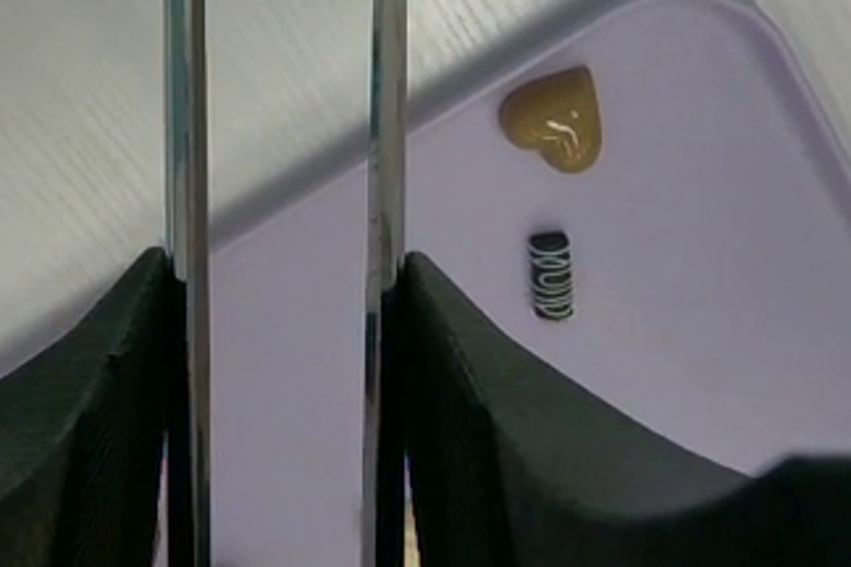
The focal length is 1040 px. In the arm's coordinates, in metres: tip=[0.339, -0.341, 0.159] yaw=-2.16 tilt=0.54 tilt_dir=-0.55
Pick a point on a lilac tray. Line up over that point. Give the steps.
Lilac tray: at (752, 318)
Spot straight below the gripper: (299, 41)
Error right in the image ≈ 0.137 m
Error up in the image ≈ -0.084 m
Image right, in the arm's axes = (cos(yaw), sin(yaw)) = (cos(-2.16), sin(-2.16)) = (-0.556, -0.831)
Image up, in the arm's axes = (-sin(yaw), cos(yaw)) = (0.831, -0.556)
Move = error right · image right + error up · image up = 0.137 · (-0.556, -0.831) + (-0.084) · (0.831, -0.556) = (-0.146, -0.067) m
Target = tip + move = (0.339, -0.341) + (-0.146, -0.067) = (0.193, -0.408) m
Distance to move = √((-0.146)² + (-0.067)²) = 0.161 m
Lined up before moving (within 0.02 m)? 0.161 ≥ 0.02, so no
